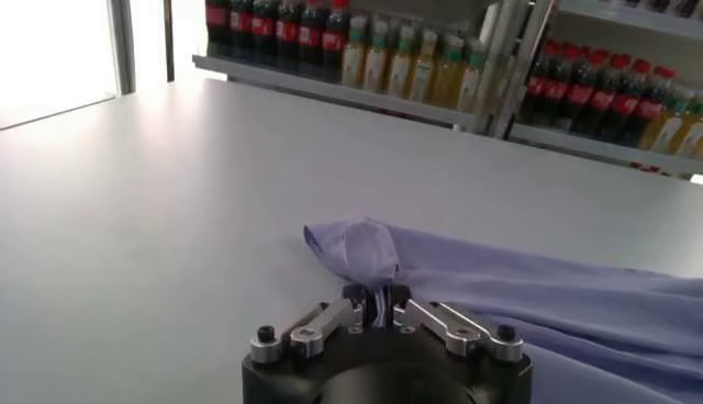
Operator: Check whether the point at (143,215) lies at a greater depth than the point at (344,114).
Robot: Nope.
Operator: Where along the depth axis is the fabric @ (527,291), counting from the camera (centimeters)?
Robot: 27.6 cm.
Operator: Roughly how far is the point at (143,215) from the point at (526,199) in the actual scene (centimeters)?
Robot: 40.1 cm.
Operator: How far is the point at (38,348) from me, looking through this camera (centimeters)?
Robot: 17.1 cm.
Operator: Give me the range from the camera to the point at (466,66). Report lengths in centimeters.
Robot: 108.2 cm.
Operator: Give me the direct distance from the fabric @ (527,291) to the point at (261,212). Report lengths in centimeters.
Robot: 22.0 cm.
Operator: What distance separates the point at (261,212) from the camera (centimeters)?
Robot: 30.3 cm.
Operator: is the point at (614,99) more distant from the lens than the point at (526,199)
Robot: Yep.
